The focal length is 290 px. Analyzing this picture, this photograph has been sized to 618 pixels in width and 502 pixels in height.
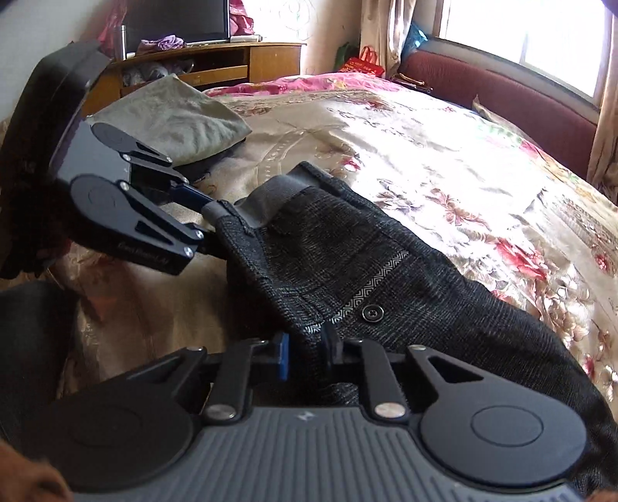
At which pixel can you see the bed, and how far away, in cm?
[443, 162], 46.2 cm

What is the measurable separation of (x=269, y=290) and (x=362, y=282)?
71mm

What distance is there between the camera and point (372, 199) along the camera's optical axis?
322 millimetres

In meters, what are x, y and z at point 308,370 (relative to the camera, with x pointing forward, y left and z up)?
(0.137, -0.002, -0.054)

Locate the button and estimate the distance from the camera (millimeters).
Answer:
[371,312], 183 millimeters

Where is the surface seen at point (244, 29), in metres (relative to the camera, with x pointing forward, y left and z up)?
(1.331, 0.371, 1.435)

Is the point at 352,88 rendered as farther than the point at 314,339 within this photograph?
Yes

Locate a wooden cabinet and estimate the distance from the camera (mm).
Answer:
(239,66), 1159 mm

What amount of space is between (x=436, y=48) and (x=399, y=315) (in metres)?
2.440

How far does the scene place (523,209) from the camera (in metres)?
0.383

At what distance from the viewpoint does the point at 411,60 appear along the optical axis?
173.1cm

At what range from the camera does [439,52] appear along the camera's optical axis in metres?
1.626

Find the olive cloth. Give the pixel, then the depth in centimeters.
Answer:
[174, 116], 34.8 centimeters

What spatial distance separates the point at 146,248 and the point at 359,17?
2.893m

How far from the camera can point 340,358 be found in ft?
0.317

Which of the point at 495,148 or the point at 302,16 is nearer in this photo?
the point at 495,148

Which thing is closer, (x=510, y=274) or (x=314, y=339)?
(x=314, y=339)

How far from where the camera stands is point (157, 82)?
352 millimetres

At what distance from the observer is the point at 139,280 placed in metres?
0.197

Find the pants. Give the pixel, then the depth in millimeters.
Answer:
(386, 278), 198 millimeters

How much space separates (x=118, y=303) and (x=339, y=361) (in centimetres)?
17.7

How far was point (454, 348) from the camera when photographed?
0.520ft

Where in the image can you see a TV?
[174,19]
